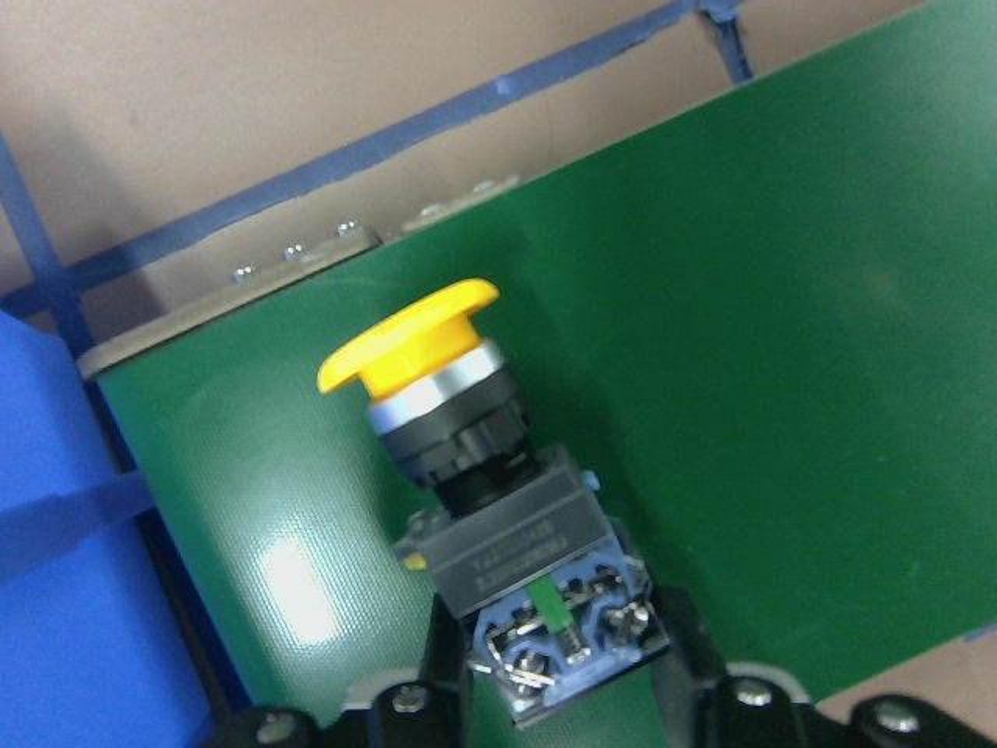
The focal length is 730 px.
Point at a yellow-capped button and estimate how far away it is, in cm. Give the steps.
Location: (424, 335)
Endpoints: (394, 315), (427, 372)
Span in pixels = sqrt((427 - 394)**2 + (372 - 315)**2) = 66 px
True span ~ 1.2 cm
Distance from the camera = focal length * true span / span in pixels = 730 * 1.2 / 66 = 13.3 cm
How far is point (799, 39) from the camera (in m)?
0.249
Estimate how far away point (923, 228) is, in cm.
19.0
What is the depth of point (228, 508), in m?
0.186
